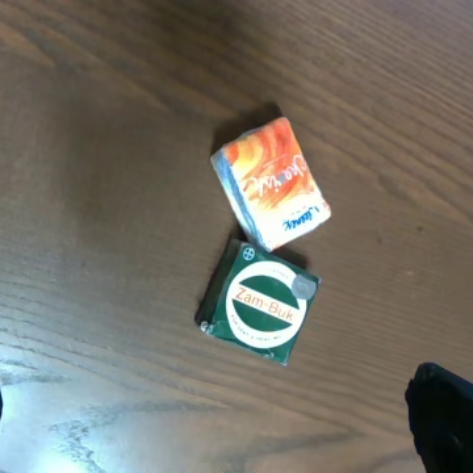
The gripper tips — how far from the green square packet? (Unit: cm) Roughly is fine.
18
